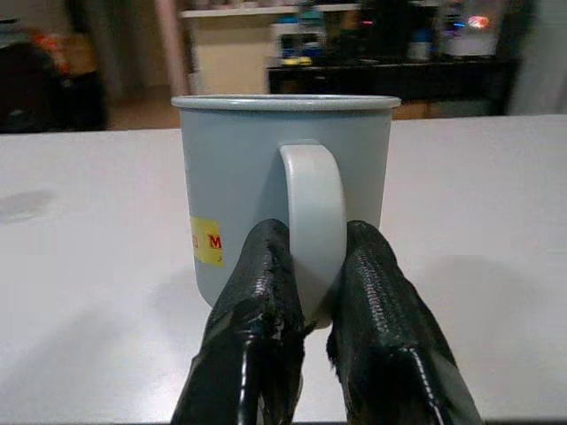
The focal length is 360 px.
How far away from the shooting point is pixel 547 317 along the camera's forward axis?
10.45 inches

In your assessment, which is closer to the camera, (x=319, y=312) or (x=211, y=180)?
(x=319, y=312)

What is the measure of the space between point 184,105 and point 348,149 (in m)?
0.05

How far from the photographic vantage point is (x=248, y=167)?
109 mm

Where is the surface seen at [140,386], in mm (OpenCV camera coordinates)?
(-90, 112, 229)

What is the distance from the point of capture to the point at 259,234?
3.25 inches

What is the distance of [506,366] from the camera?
0.23m

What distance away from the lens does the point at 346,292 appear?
72 millimetres

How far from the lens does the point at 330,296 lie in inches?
3.12

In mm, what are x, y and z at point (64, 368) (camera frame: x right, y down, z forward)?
(-147, 107, 243)

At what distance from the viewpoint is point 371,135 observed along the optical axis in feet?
0.37

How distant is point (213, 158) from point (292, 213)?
49 mm

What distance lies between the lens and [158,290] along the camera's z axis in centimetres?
30.9

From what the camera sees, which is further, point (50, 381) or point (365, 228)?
point (50, 381)

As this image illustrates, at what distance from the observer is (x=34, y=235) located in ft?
1.33

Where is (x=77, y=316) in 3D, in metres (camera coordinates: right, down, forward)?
(-0.162, 0.085, 0.286)

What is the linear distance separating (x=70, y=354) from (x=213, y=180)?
0.710 feet

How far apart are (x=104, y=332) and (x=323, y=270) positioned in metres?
0.25

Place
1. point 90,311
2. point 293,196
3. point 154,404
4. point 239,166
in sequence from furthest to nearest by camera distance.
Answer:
point 90,311
point 154,404
point 239,166
point 293,196

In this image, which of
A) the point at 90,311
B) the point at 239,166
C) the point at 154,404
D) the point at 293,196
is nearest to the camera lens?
the point at 293,196

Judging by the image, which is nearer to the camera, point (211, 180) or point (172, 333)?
point (211, 180)

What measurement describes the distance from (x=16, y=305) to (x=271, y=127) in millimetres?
313

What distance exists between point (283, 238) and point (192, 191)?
0.06 m
